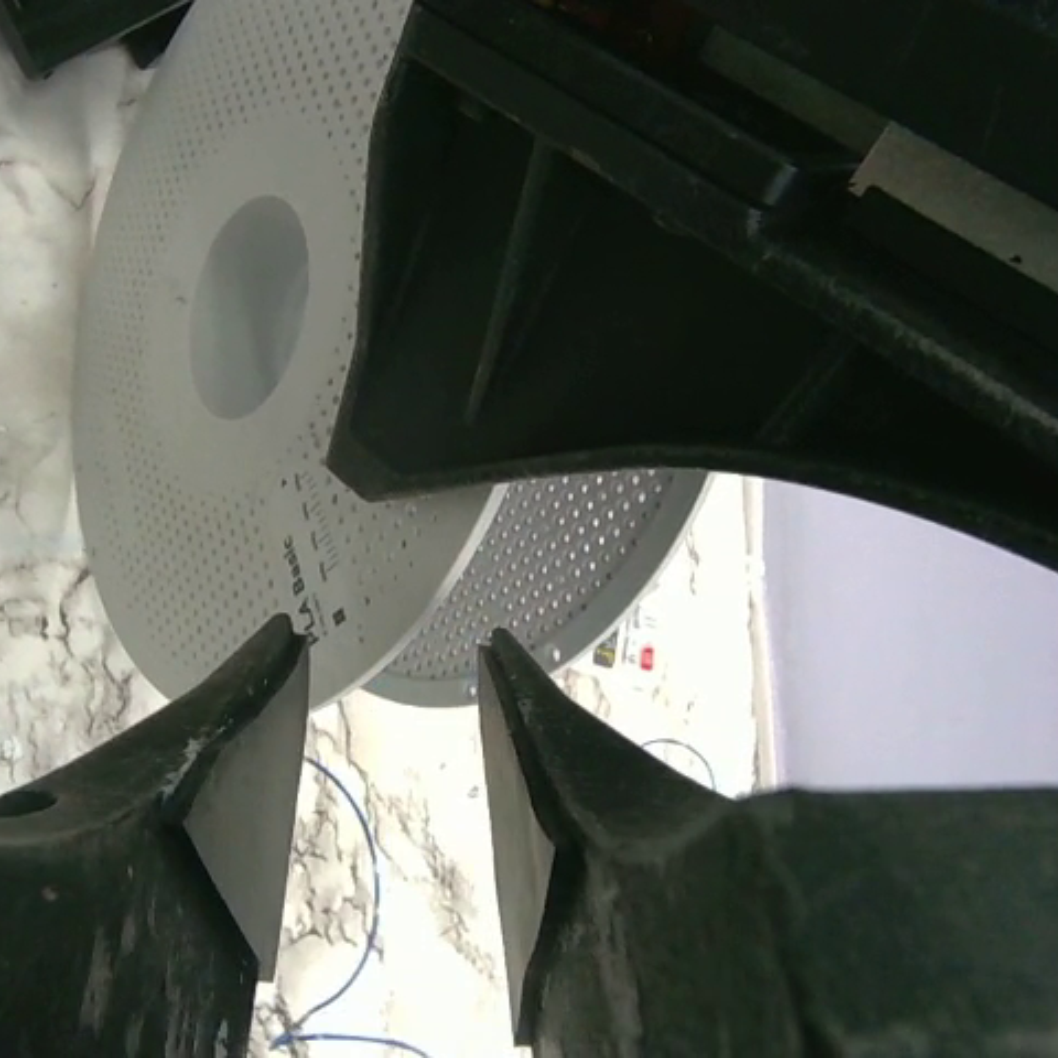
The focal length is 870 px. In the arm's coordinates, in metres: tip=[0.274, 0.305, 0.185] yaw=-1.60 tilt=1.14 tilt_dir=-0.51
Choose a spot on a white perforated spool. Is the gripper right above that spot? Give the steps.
White perforated spool: pixel (217, 318)
Going straight down, the gripper lands at: (32, 628)
Error right in the picture ≈ 0.014 m
Error up in the picture ≈ 0.081 m
Picture right, in the arm's axes = (cos(yaw), sin(yaw)) = (cos(-1.60), sin(-1.60)) = (-0.029, -1.000)
Picture up, in the arm's axes = (-sin(yaw), cos(yaw)) = (1.000, -0.029)
Move = error right · picture right + error up · picture up = 0.014 · (-0.029, -1.000) + 0.081 · (1.000, -0.029) = (0.081, -0.016) m
Target = tip + move = (0.274, 0.305) + (0.081, -0.016) = (0.355, 0.289) m
Distance to move = √(0.081² + (-0.016)²) = 0.083 m
Lined up (within 0.02 m)? 0.083 ≥ 0.02, so no
